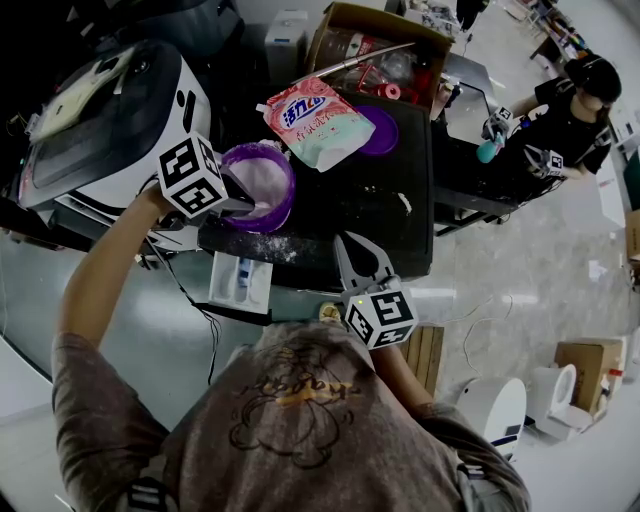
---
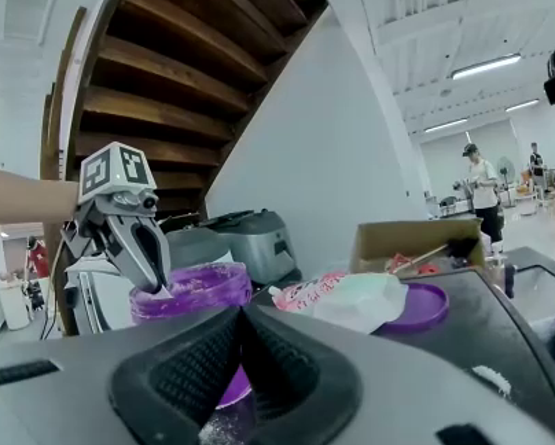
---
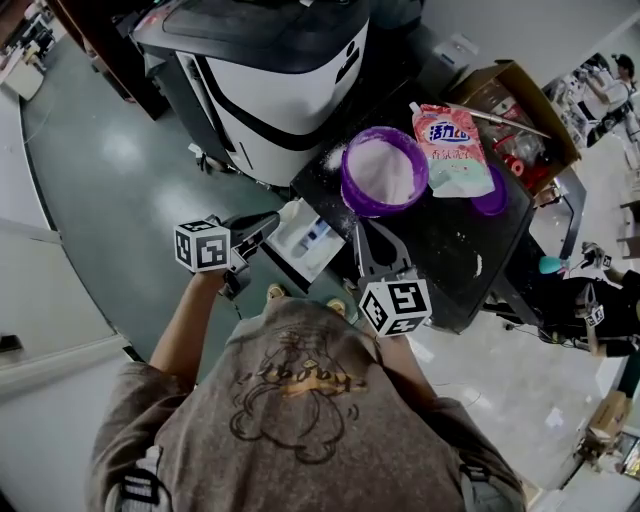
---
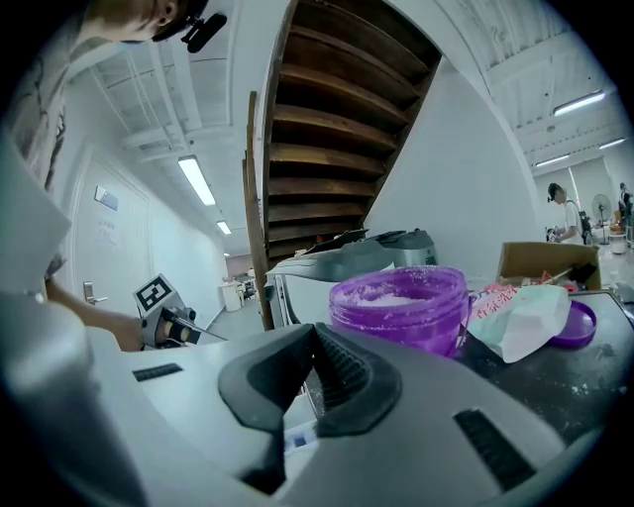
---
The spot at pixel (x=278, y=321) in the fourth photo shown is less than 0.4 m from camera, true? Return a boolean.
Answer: False
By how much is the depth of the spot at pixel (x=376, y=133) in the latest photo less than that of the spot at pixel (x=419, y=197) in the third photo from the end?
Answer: 0.55 m.
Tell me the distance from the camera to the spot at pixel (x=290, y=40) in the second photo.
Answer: Roughly 1.27 m.
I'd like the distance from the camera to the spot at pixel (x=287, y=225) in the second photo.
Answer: Roughly 1.58 m.
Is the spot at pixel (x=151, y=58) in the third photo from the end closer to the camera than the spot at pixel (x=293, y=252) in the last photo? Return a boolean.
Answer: True
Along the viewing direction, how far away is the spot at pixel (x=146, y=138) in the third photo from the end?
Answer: Roughly 1.18 m.
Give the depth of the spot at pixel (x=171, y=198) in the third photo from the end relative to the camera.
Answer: Roughly 1.81 m.
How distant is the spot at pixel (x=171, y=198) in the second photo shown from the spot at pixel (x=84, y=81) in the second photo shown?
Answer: Roughly 1.31 m.
